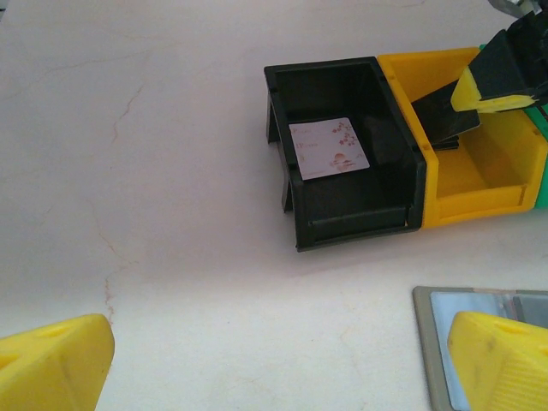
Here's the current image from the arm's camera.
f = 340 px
Along the viewing direction, how far away is the spot at pixel x=413, y=259 (centimeters)? No need to be exact. about 33cm
Please tell me the depth of the spot at pixel x=259, y=112 as seen from the camera. (in centimeters) No need to be exact. about 41cm
Guess how far the spot at pixel x=461, y=292 is from the lens. (in centimeters) No need to be exact. about 31cm
